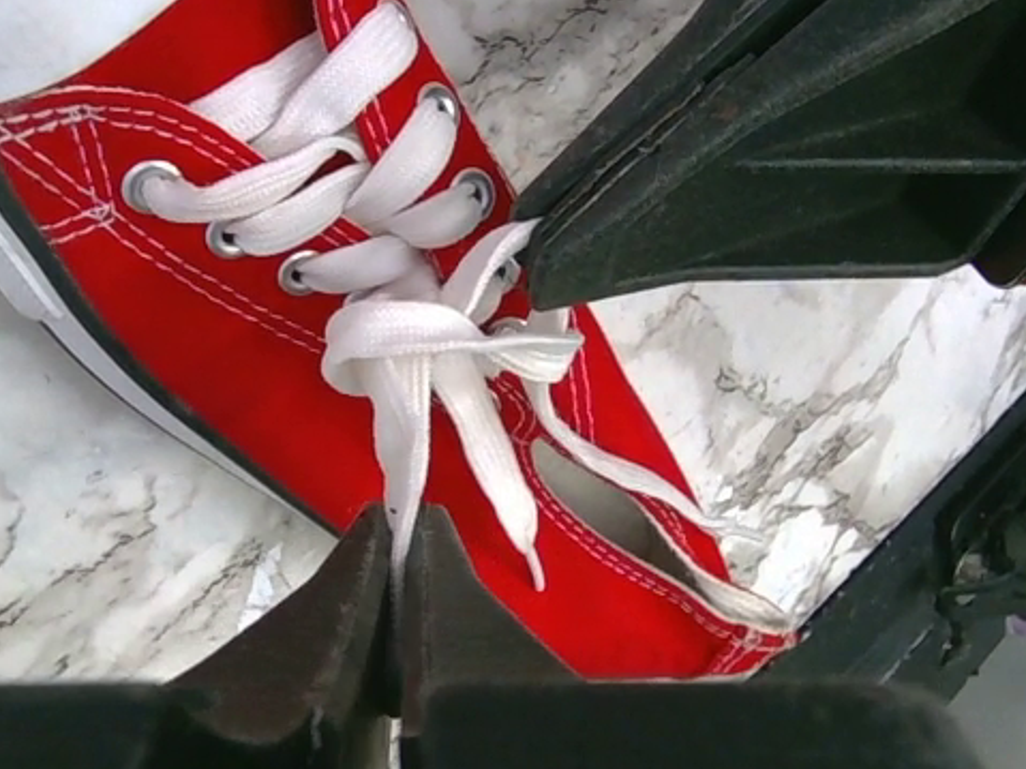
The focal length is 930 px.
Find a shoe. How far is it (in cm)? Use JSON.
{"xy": [217, 181], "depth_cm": 14.9}
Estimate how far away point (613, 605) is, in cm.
22.6
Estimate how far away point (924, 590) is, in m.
0.428
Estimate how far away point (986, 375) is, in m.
0.424
